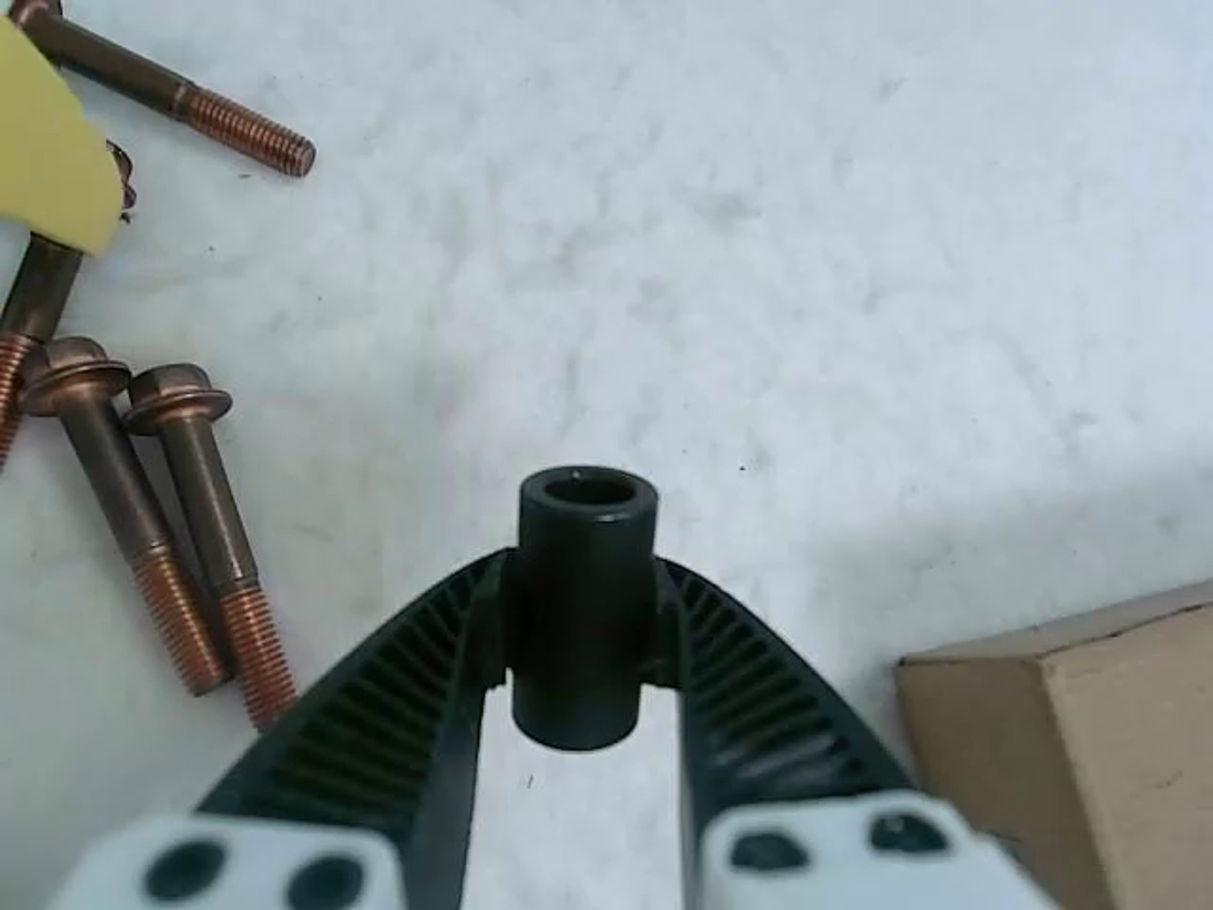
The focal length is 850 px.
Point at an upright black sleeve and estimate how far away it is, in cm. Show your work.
Pixel: (584, 628)
Opposite edges: (581, 467), (581, 749)
Size in pixels = 749 - 467 = 282 px
Physical size ≈ 4.2 cm
Depth = focal length * physical size / size in pixels = 850 * 4.2 / 282 = 12.7 cm
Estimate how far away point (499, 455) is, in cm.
19.4
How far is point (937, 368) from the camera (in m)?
0.219
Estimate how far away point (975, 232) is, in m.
0.232
